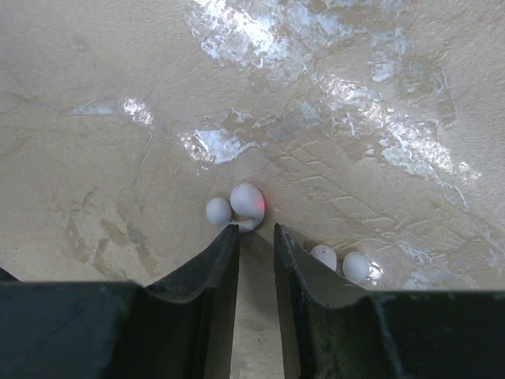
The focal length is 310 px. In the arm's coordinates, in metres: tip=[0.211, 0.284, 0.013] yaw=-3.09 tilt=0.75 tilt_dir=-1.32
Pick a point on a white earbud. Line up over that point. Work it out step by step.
White earbud: at (246, 197)
Where the gripper would land: (256, 230)
Offset right in the image ≈ -0.004 m
Offset up in the image ≈ 0.017 m
Image right, in the arm's axes = (cos(yaw), sin(yaw)) = (cos(-3.09), sin(-3.09)) = (-0.999, -0.052)
Image up, in the arm's axes = (-sin(yaw), cos(yaw)) = (0.052, -0.999)
Move = offset right · image right + offset up · image up = -0.004 · (-0.999, -0.052) + 0.017 · (0.052, -0.999) = (0.005, -0.017) m
Goal = tip + move = (0.211, 0.284) + (0.005, -0.017) = (0.216, 0.267) m
Length of the move = √(0.005² + (-0.017)²) = 0.018 m
Already lined up (within 0.02 m)? 0.018 < 0.02, so yes
